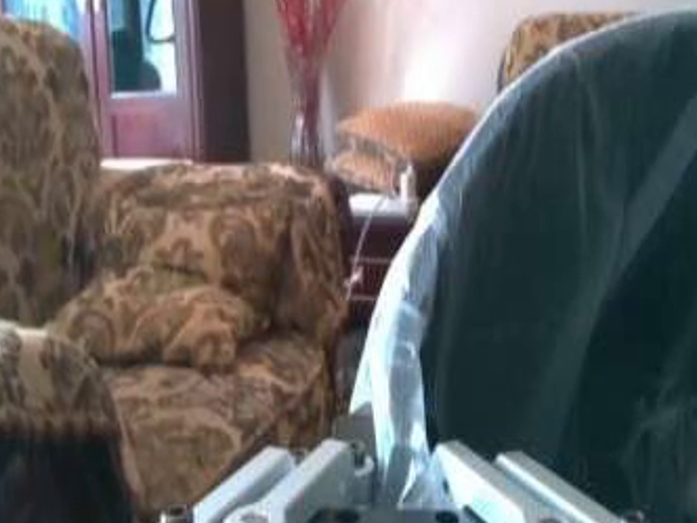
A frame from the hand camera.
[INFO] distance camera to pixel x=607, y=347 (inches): 10
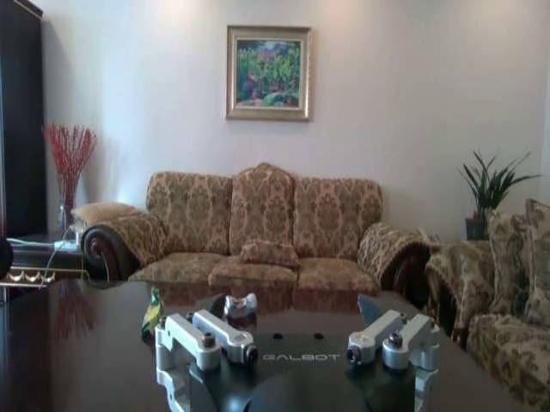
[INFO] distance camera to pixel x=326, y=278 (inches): 70
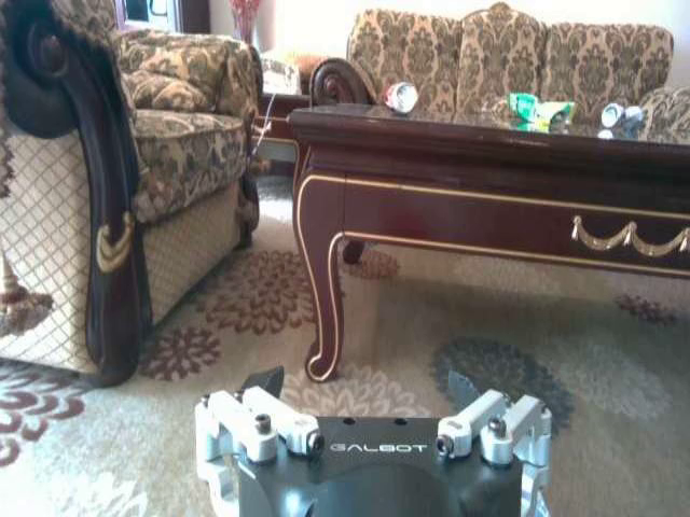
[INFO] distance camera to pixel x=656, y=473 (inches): 30
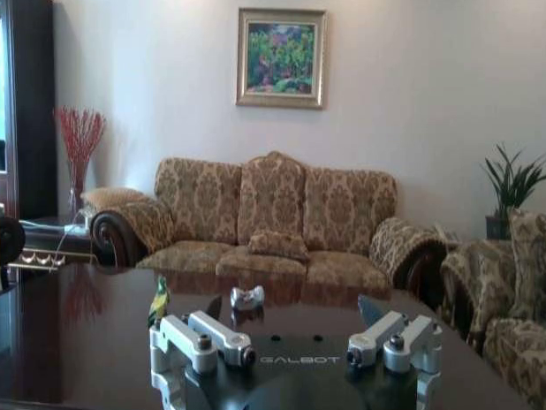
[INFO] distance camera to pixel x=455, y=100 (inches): 99
